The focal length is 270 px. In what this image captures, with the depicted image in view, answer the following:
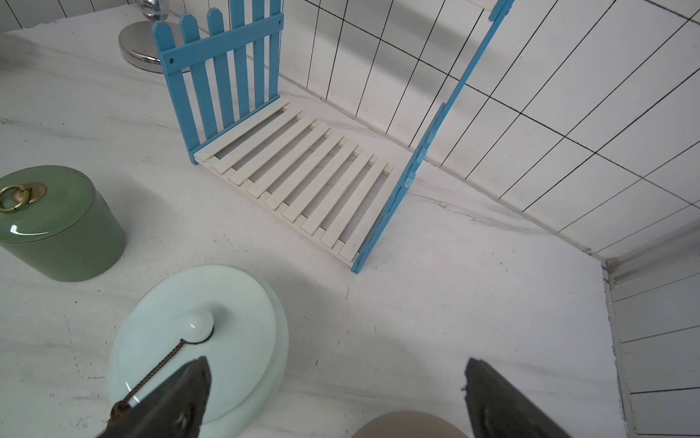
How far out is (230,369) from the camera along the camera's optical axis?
166mm

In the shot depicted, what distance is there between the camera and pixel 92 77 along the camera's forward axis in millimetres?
437

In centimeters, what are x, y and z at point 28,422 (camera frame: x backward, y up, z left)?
(-20.3, -15.7, 26.5)

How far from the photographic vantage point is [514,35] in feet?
1.354

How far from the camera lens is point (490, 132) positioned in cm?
50.3

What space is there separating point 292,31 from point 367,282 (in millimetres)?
517

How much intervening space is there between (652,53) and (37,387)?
74.2 cm

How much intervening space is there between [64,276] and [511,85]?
25.07 inches

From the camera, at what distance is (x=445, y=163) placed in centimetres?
58.0

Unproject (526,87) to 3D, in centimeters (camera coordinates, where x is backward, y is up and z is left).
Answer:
(-43.7, 19.2, -27.8)

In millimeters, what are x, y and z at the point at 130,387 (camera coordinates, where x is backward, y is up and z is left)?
(-149, -93, 130)

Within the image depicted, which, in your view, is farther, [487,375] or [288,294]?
[288,294]

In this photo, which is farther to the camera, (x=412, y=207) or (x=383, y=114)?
(x=383, y=114)

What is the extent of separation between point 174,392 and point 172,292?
0.135 metres

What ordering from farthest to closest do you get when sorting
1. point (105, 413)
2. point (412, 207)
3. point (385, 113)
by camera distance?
point (385, 113), point (412, 207), point (105, 413)

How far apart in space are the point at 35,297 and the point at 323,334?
11.67 inches

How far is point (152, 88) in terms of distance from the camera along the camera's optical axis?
463 millimetres

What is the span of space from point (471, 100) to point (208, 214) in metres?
0.470

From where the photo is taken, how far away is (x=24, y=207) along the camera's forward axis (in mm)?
210

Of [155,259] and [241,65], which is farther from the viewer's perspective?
[241,65]

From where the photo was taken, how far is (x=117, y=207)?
0.325 m

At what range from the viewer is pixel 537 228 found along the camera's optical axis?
0.525m

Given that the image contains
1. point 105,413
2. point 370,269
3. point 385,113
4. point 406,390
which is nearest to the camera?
point 105,413
